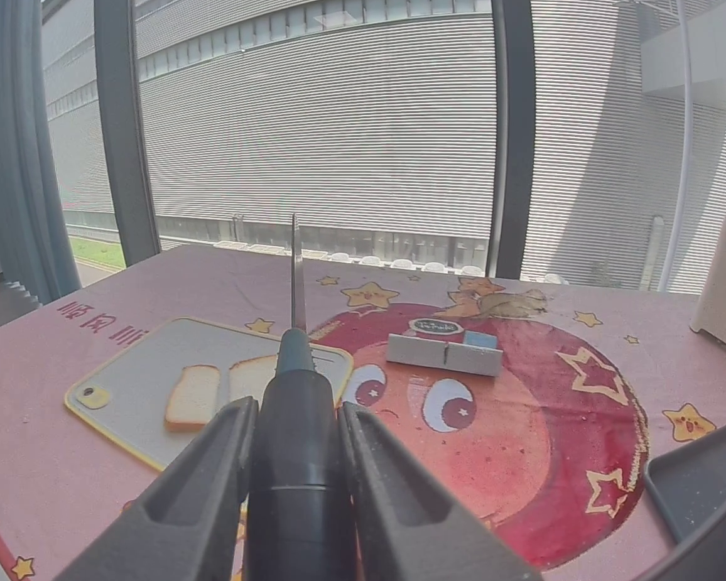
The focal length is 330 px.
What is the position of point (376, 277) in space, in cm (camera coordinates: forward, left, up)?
(54.8, -2.2, 2.0)

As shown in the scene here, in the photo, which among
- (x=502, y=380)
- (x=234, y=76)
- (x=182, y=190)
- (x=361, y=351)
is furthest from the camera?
(x=182, y=190)

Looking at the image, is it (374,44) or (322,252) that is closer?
(374,44)

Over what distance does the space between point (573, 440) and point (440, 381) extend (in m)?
0.133

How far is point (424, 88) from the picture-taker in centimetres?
77.6

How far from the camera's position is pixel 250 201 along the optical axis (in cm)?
109.9

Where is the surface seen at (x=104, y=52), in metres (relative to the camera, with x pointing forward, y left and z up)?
(0.824, 1.007, 0.936)

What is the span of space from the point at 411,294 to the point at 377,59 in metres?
0.689

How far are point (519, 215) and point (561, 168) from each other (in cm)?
19.7

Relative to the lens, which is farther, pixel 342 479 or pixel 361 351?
pixel 361 351

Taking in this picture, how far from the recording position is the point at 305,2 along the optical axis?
730mm

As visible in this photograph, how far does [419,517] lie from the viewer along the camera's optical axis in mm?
56

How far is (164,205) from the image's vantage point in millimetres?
1254

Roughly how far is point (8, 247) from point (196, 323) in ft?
8.718

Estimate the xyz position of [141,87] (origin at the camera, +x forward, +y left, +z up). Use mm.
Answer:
(1014, 924, 853)

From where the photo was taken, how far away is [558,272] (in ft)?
2.814

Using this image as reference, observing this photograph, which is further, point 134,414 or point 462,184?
point 462,184

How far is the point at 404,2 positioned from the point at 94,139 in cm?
157.0

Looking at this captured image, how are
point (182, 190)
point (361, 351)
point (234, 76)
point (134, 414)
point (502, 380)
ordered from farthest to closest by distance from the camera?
point (182, 190)
point (234, 76)
point (361, 351)
point (502, 380)
point (134, 414)

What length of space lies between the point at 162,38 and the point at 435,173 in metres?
1.174

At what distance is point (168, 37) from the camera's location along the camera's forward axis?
0.880 metres

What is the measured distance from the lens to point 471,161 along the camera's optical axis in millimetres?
832

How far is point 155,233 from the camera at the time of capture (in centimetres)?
130.9
